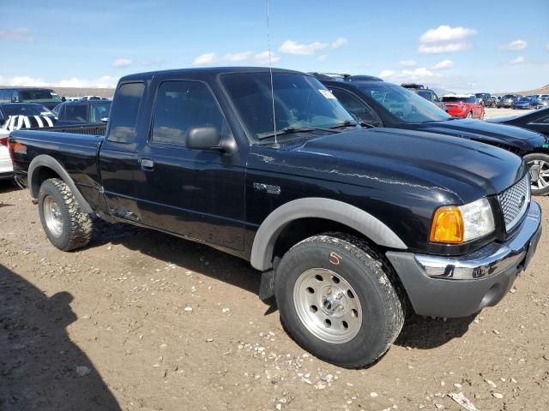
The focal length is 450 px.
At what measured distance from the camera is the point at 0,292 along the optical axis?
14.0 ft

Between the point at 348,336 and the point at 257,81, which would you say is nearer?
the point at 348,336

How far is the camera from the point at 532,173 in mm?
7168

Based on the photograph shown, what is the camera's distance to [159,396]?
2.80 meters

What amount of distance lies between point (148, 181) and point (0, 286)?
1.93 meters

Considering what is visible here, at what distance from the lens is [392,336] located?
9.07 feet

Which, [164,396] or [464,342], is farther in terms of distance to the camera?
[464,342]

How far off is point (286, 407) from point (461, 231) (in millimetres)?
1433

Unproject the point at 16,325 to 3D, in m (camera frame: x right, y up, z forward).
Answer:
(-2.07, -0.97, 3.64)

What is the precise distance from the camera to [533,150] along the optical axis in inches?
273

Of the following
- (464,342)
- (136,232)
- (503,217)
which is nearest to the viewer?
(503,217)

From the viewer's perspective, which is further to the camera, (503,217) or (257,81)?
(257,81)

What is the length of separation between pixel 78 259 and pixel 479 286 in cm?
418

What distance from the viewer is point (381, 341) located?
2.76 m

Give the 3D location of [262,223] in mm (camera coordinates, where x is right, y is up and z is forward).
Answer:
(-81, -123, 3182)

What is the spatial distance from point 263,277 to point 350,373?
35.5 inches

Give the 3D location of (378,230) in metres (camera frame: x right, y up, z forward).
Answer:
(0.61, -0.15, 2.64)

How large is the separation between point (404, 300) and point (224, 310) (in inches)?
63.2

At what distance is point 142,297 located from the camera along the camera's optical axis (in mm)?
4125

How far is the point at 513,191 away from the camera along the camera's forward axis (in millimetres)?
3037

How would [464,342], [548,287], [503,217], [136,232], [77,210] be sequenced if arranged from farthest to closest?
1. [136,232]
2. [77,210]
3. [548,287]
4. [464,342]
5. [503,217]

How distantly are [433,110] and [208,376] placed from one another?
18.8ft

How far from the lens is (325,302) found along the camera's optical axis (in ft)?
10.00
